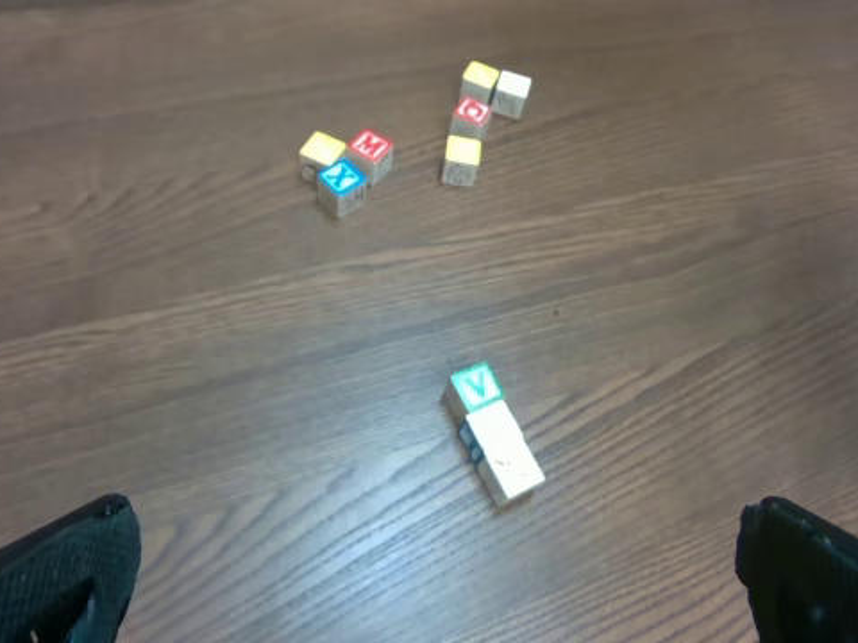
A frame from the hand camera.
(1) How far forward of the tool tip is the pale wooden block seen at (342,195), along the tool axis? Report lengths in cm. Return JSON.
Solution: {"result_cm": 39.4}
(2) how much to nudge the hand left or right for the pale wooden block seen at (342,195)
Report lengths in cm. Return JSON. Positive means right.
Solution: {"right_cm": -7.4}
